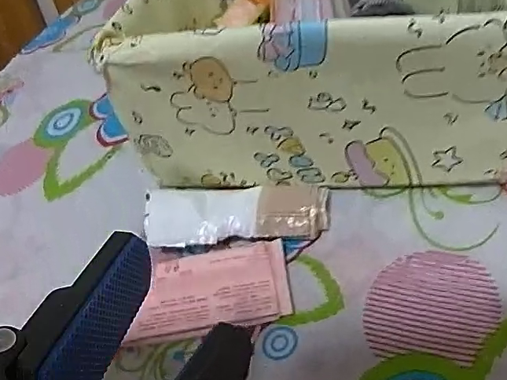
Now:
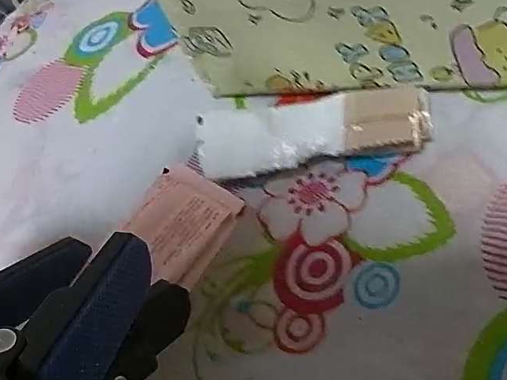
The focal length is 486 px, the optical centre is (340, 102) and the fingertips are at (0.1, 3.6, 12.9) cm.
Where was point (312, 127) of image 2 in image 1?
[232, 215]
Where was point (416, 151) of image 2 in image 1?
[316, 239]
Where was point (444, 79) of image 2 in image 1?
[342, 181]
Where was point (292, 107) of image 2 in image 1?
[219, 198]
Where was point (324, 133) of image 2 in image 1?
[240, 221]
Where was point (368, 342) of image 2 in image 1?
out of view
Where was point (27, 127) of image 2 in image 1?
[1, 199]
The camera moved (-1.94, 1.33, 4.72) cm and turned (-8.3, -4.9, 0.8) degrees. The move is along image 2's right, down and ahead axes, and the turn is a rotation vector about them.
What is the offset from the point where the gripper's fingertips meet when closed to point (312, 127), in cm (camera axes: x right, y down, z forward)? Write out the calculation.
In image 1: (232, 215)
Lens distortion: too large to triangulate
Depth ≈ 18.3 cm
Right of the camera = (x - centre x) · depth / focal length = (312 - 340) · 18.3 / 486 = -1.1 cm
Down from the camera = (y - centre y) · depth / focal length = (127 - 102) · 18.3 / 486 = 0.9 cm
From the fingertips = (right, down, depth) - fingertips = (-1.1, 0.9, 18.3) - (0.1, 3.6, 12.9) = (-1.2, -2.7, 5.4) cm
If I closed now, would that point be between the fingertips? no
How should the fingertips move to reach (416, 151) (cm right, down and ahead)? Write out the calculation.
In image 1: (316, 239)
Lens distortion: small
Corrected for the turn = (316, 239) rotated by (8.3, 4.9, -0.8) degrees = (359, 165)
Parallax in x = 359 - 416 = -57 px
Pixels from centre = 359 - 340 = 19 px
Depth = (focal length · move right - pixels from centre · move ahead) / parallax = (486 · (-1.94) - 19 · 4.72) / (-57) = (-942.84 - 89.68) / (-57) = -1032.52 / (-57) = 18.1 cm
Right of the camera = (x - centre x) · depth / focal length = (416 - 340) · 18.1 / 486 = 2.8 cm
Down from the camera = (y - centre y) · depth / focal length = (151 - 102) · 18.1 / 486 = 1.8 cm
From the fingertips = (right, down, depth) - fingertips = (2.8, 1.8, 18.1) - (0.1, 3.6, 12.9) = (2.7, -1.8, 5.2) cm
If I closed now, would that point be between the fingertips? no
